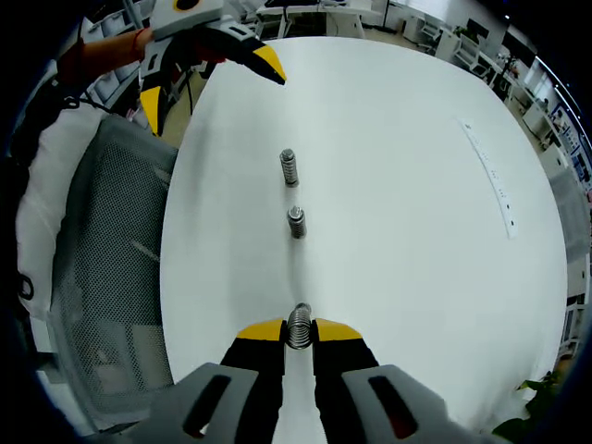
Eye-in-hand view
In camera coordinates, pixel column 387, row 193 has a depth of 23 centimeters.
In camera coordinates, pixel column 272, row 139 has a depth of 26 centimeters.
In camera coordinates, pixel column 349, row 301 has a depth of 19 centimeters.
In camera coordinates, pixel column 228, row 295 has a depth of 20 centimeters.
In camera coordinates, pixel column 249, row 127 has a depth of 28 centimeters.
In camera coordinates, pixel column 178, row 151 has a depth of 28 centimeters.
